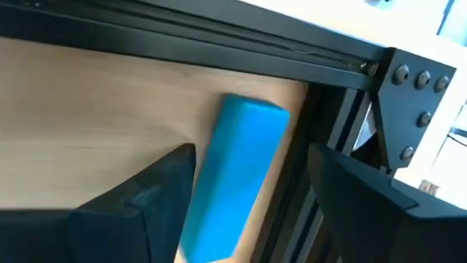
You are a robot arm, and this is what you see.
- If the end effector wanted to touch the blue bar block seen at [235, 175], how should it shift along each of its own axes in cm? Return JSON. Positive means right and down and forward.
- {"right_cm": -0.6, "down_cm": 0.4, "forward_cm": -0.7}
